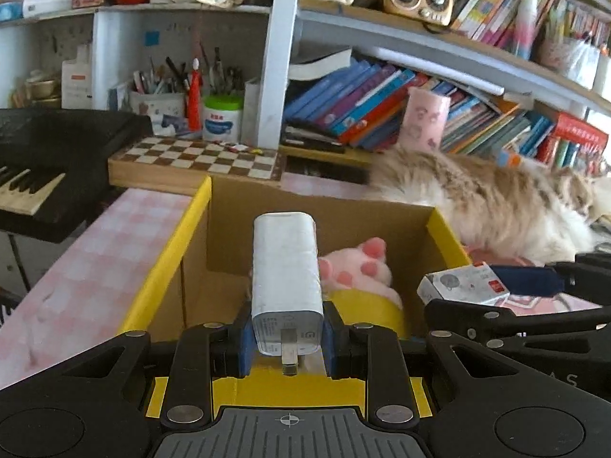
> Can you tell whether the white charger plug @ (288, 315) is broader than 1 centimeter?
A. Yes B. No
A.
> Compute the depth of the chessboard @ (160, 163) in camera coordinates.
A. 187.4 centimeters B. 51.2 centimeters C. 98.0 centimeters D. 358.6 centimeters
B.
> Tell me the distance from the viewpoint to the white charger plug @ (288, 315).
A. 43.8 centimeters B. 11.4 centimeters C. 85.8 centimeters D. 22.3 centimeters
B.
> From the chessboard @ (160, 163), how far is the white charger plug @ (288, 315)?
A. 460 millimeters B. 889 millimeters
A.
